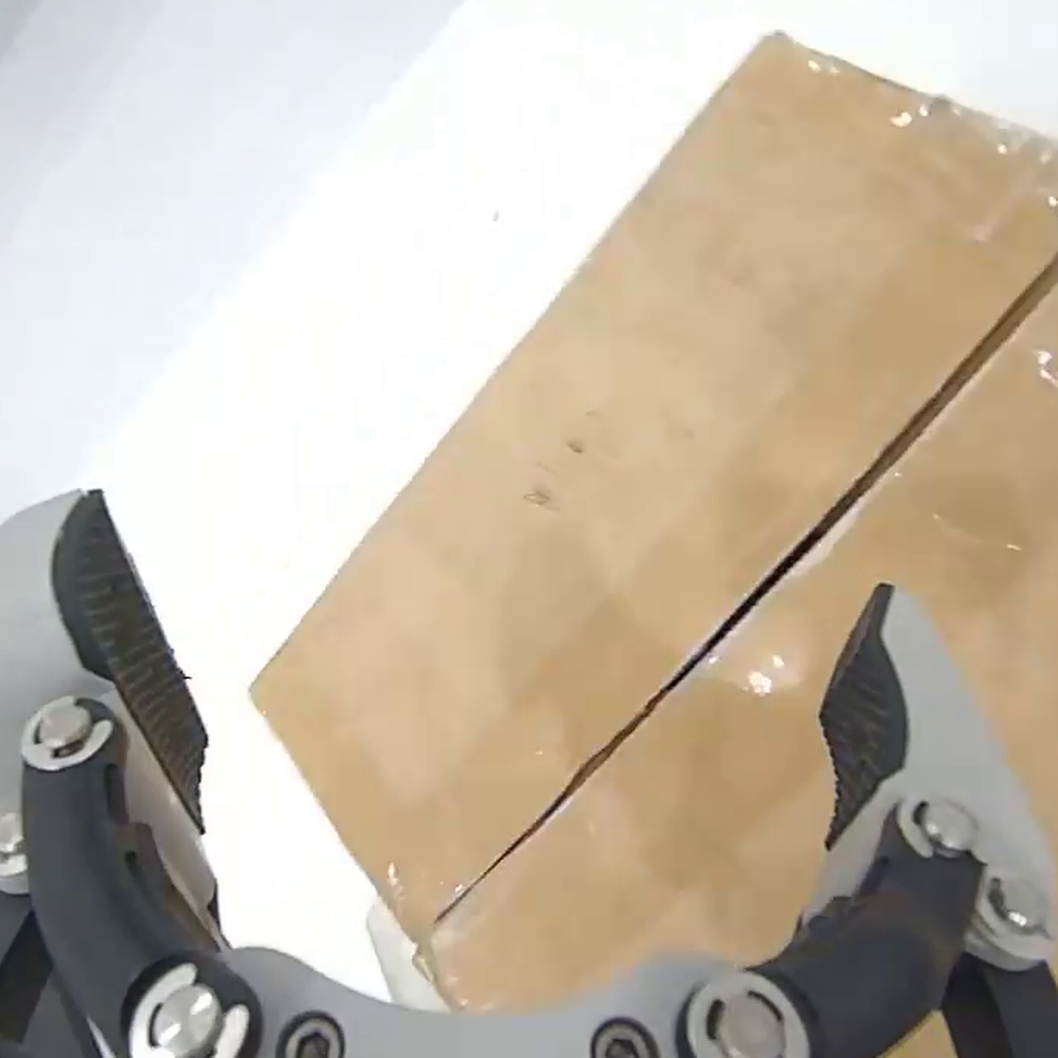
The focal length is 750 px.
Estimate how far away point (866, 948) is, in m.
0.069
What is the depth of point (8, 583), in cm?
9.4
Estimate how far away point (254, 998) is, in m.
0.062
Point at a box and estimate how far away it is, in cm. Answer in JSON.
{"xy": [809, 448], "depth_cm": 21.8}
